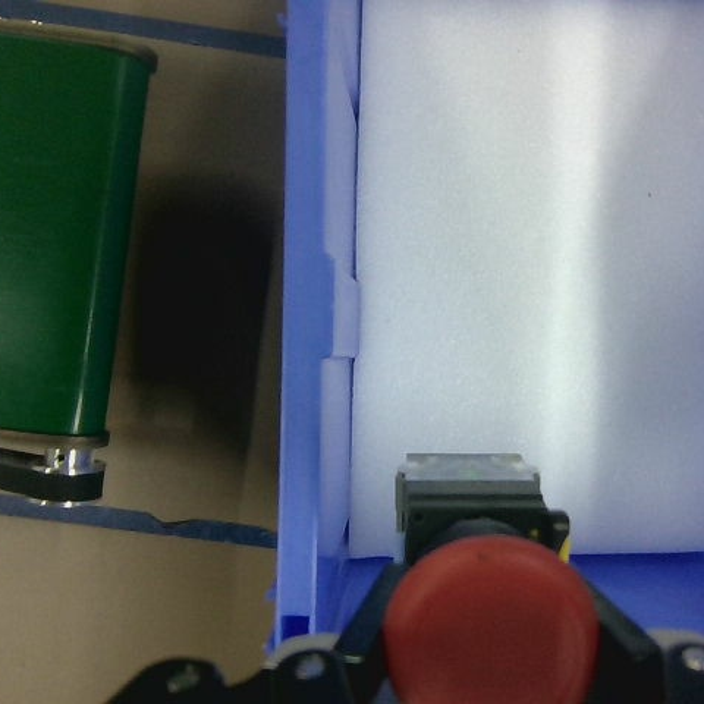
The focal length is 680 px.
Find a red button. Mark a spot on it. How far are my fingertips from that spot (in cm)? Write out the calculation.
Where the fingertips would meet: pixel (476, 597), depth ≈ 16.0 cm
Red button: pixel (490, 622), depth ≈ 12.7 cm
Forward = object depth − fingertip depth = 12.7 − 16.0 = -3.3 cm
Right of the fingertips ≈ 0.0 cm
Down from the fingertips ≈ -0.7 cm
Straight-line distance = √(forward² + right² + down²) = √((-3.3)² + 0.0² + (-0.7)²) = 3.4 cm
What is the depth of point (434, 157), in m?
0.305
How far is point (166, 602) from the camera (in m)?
0.334
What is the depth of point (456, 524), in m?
0.162
